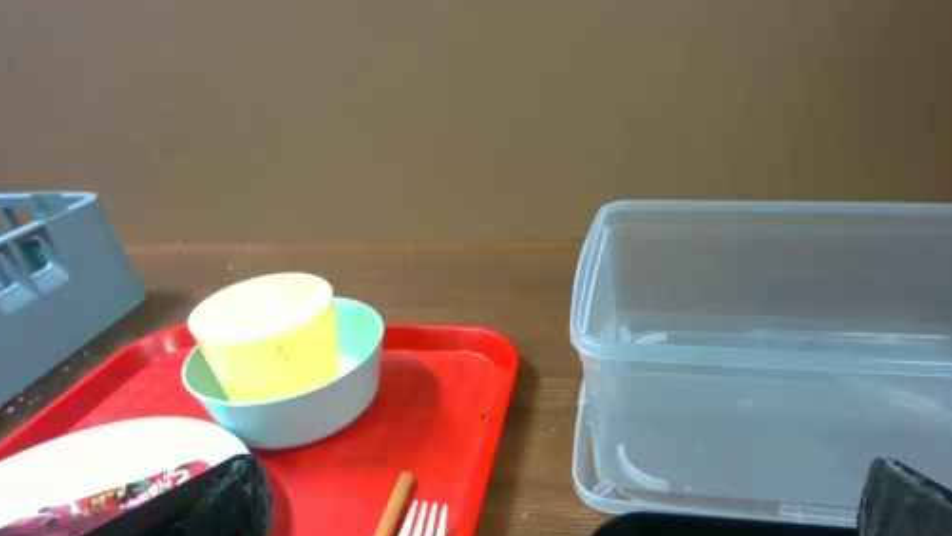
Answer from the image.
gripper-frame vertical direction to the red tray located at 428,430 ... Down.
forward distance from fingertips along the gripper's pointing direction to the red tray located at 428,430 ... 0.230 m.
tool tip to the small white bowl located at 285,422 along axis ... 0.204 m.
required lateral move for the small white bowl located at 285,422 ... Left.
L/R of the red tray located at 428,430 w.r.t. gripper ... Left.
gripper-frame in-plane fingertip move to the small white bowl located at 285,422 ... Left by 0.158 m, down by 0.156 m.
